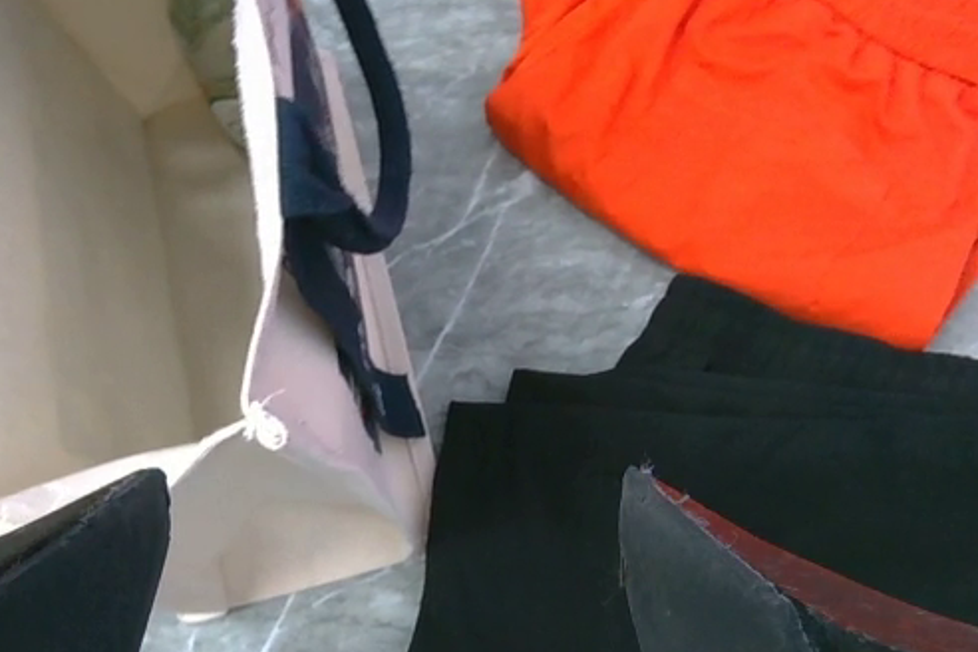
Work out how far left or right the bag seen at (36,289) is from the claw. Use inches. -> Roughly 5.9 in left.
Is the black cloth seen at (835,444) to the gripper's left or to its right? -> Right, no doubt.
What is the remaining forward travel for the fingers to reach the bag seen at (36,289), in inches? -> 6.0 in from the fingertips.
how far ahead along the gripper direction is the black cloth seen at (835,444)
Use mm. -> About 139 mm, forward only.
